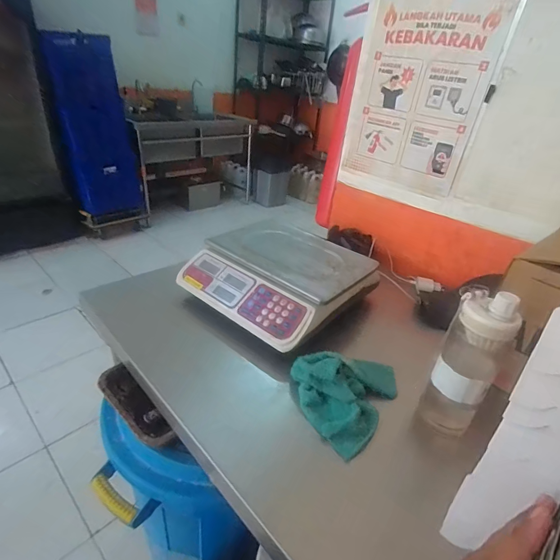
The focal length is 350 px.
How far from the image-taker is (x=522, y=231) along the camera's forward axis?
2.482 ft

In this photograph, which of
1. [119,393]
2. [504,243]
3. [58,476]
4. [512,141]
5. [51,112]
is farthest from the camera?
[51,112]

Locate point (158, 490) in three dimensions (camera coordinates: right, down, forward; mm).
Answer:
(-231, 401, 675)

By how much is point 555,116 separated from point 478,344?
1.705 ft

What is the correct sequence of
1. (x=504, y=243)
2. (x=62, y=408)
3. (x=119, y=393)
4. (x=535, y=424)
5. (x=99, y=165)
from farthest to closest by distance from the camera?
(x=99, y=165)
(x=62, y=408)
(x=504, y=243)
(x=119, y=393)
(x=535, y=424)

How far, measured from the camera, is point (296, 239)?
2.689 feet

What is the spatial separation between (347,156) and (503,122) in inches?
14.81

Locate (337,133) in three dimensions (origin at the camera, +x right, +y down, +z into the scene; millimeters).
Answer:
(173, -443, 1068)

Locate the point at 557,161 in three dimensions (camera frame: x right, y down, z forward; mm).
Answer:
(537, -230, 687)

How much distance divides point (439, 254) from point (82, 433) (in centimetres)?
137.6

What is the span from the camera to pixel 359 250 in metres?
0.966

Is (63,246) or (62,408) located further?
(63,246)

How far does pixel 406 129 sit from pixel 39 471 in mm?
1565

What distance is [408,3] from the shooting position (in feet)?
2.498

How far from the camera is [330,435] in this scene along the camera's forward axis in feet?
1.656

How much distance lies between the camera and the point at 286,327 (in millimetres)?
628

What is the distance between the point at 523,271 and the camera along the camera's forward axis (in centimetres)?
55.5

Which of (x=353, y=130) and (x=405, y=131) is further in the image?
(x=353, y=130)

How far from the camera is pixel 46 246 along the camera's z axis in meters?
2.447

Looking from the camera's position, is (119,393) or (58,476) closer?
(119,393)

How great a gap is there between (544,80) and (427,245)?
0.399 metres

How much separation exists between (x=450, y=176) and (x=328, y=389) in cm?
59.0

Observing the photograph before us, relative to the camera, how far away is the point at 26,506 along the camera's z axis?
44.70 inches
